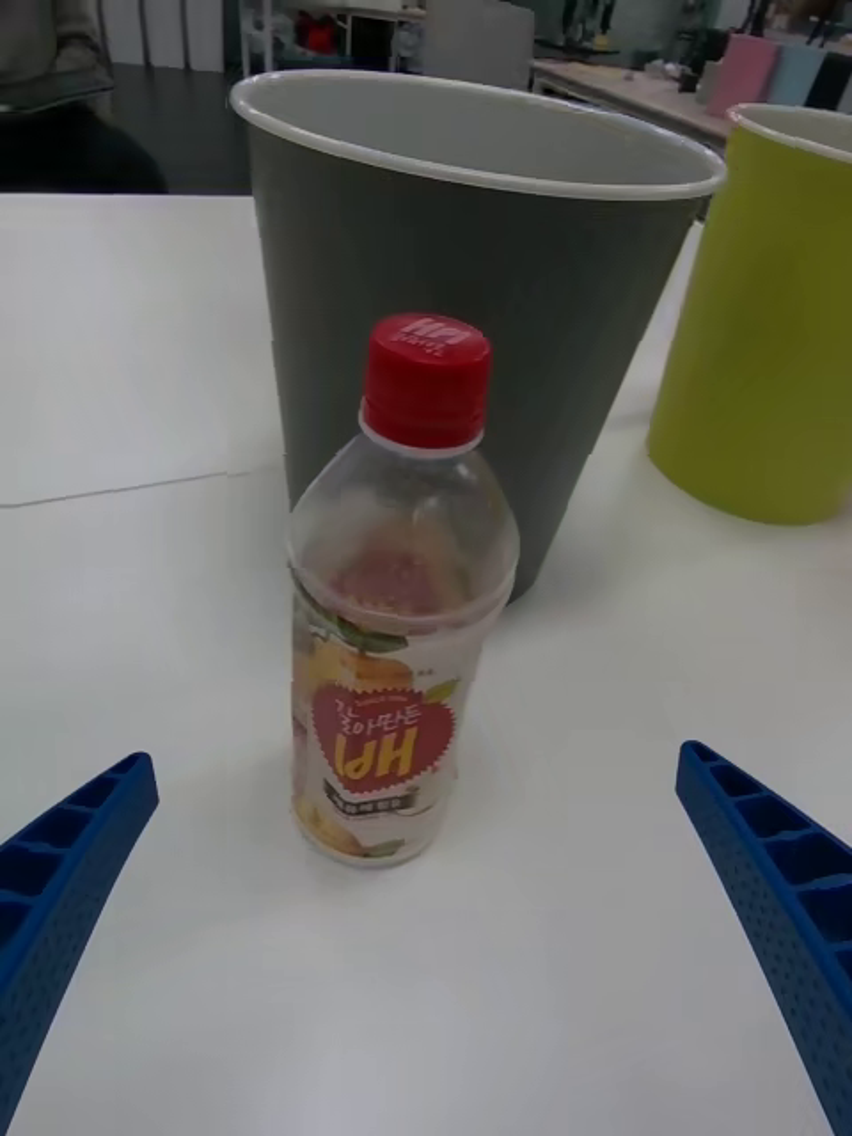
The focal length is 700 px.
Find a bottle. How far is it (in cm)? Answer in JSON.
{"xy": [398, 570], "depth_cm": 18.6}
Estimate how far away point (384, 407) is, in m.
0.171
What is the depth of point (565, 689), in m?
0.364
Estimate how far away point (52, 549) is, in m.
0.390
